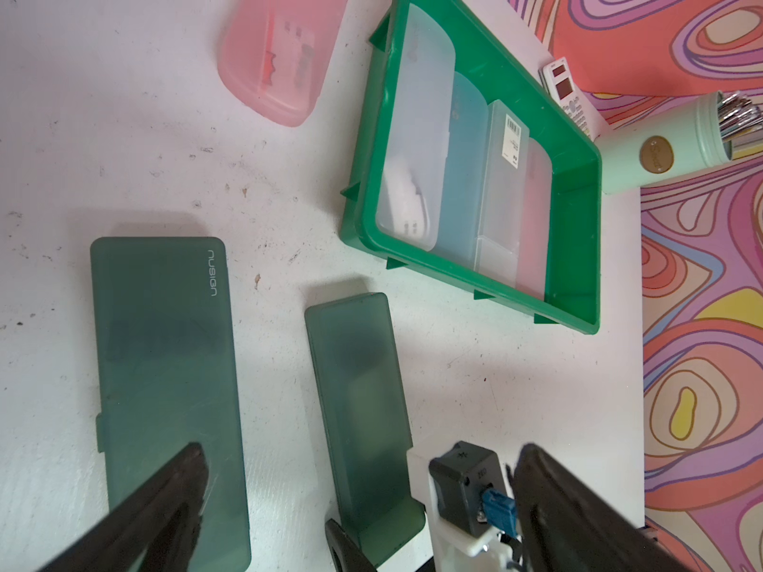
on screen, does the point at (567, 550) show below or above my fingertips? Below
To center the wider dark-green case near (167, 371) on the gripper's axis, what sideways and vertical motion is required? Left: 109 mm and down: 38 mm
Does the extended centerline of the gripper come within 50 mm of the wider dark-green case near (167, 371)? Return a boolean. False
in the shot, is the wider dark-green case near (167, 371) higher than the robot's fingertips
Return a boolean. True
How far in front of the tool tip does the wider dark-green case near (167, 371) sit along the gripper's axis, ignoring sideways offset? 79 mm
